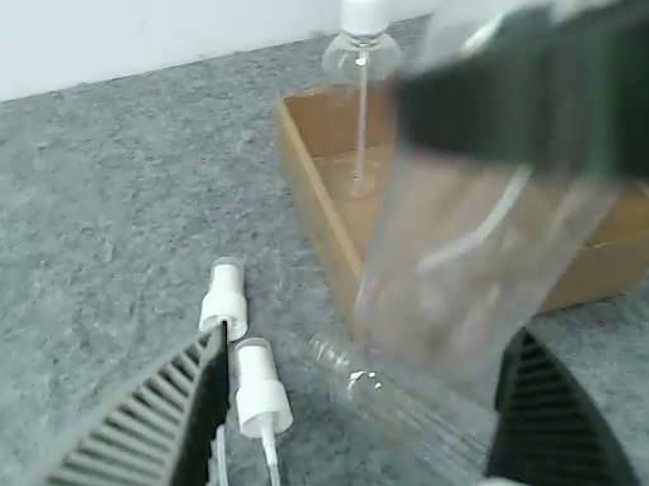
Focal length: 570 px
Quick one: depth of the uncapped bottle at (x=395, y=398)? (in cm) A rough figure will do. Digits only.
24
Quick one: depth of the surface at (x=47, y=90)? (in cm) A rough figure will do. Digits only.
40
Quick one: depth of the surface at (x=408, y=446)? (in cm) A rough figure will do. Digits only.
23
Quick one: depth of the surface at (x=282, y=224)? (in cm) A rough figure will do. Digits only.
30
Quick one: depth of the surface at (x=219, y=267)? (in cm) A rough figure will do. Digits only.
27
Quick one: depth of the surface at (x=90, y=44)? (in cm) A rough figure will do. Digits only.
39
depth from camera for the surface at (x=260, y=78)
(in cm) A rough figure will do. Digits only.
39
